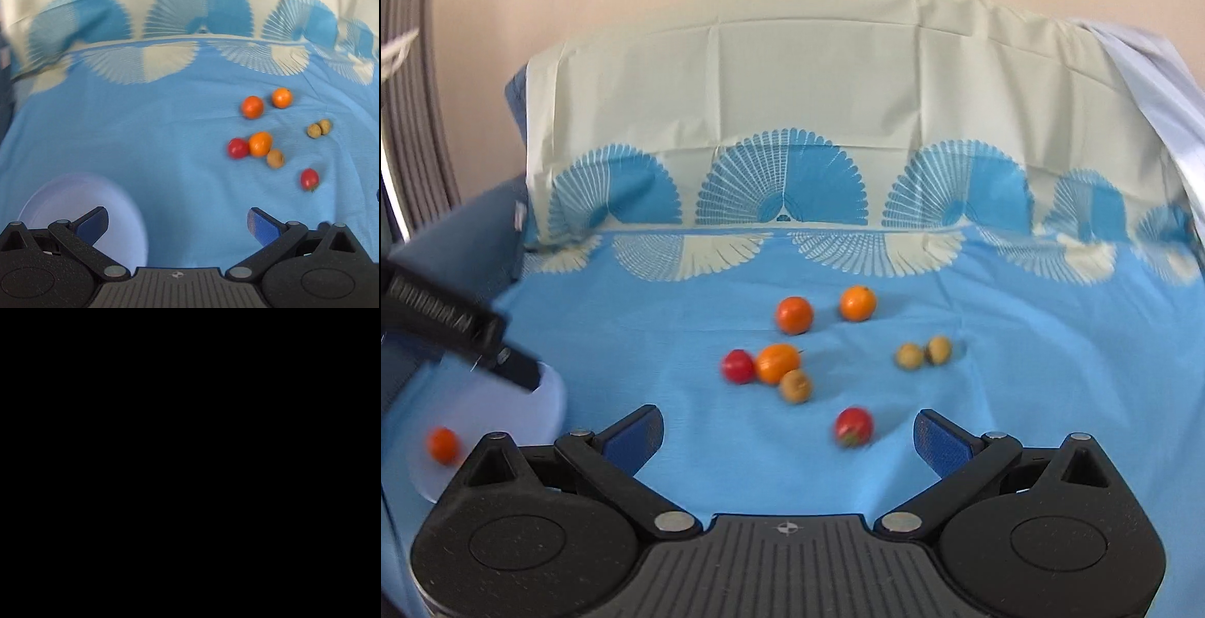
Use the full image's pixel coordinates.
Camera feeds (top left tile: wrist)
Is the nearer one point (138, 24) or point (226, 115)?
point (226, 115)

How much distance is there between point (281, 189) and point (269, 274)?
25.1 centimetres

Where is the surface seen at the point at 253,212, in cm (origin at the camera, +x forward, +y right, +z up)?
(13.4, 4.3, -3.8)

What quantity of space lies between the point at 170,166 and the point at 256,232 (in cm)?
18.9

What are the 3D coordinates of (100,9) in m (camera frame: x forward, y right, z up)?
(0.350, -0.184, 0.307)

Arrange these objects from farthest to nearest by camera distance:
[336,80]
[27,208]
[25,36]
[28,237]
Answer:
[336,80]
[25,36]
[27,208]
[28,237]

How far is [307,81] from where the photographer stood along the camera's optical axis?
15.86 inches

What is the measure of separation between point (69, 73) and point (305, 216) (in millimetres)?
513

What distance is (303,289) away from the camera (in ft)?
0.148

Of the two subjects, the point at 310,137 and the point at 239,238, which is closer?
the point at 239,238

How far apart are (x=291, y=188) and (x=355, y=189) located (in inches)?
5.03

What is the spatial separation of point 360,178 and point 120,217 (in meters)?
0.387

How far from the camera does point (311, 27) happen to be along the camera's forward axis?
0.450 meters

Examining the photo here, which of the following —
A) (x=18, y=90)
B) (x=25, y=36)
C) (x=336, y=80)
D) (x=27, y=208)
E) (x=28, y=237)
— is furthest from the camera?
(x=336, y=80)

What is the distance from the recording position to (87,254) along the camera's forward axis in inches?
2.50

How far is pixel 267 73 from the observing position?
0.410 metres

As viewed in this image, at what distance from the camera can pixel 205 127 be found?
33.3 cm

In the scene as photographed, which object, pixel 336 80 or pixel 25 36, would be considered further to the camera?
pixel 336 80

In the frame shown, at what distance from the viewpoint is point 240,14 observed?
42.4 cm

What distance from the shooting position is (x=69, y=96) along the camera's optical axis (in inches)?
14.10

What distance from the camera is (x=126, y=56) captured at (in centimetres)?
40.6

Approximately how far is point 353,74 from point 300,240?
2.012 ft

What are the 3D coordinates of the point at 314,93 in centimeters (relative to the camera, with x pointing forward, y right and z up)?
(38.4, 26.5, 12.7)
